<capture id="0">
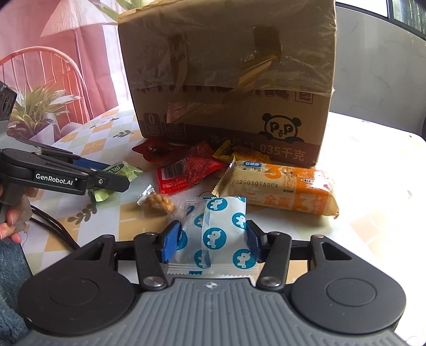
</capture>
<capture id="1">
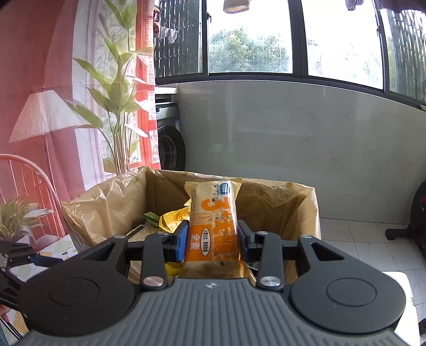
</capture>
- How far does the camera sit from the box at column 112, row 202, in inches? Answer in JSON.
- {"result_in": 11.4}
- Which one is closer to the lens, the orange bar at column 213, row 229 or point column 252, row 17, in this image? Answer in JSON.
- {"result": "orange bar at column 213, row 229"}
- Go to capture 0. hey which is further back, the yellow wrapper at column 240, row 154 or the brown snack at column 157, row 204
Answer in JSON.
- {"result": "yellow wrapper"}
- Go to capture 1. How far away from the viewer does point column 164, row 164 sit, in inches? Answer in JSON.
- {"result_in": 54.3}
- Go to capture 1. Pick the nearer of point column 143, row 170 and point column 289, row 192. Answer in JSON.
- {"result": "point column 289, row 192"}
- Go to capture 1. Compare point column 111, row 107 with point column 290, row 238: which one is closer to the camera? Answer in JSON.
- {"result": "point column 290, row 238"}
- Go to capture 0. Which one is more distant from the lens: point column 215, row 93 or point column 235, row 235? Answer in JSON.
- {"result": "point column 215, row 93"}
